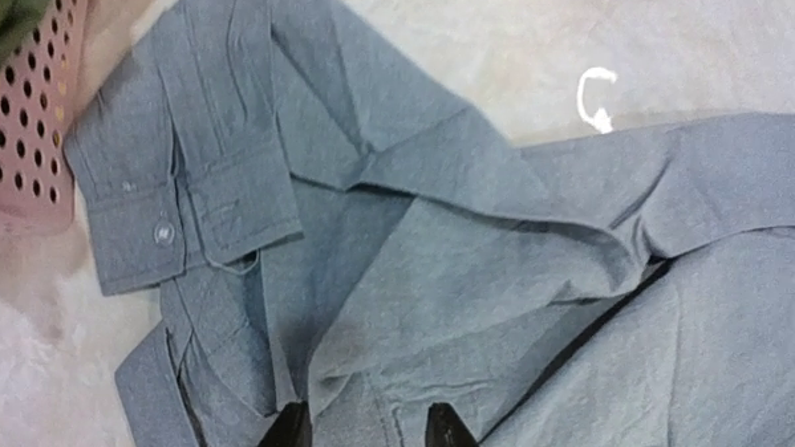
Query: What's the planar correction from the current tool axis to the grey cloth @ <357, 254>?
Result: 0.5 cm to the left / 2.4 cm down.
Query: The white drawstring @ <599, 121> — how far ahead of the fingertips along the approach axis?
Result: Roughly 17.1 cm.
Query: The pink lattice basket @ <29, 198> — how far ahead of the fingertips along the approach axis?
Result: Roughly 8.7 cm.
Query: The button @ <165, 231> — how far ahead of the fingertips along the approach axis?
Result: Roughly 11.6 cm.
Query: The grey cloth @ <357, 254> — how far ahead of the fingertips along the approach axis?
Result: Roughly 11.0 cm.
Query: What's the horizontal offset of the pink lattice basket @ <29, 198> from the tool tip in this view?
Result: 15.4 cm to the left.
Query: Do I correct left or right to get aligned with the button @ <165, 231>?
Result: Left.
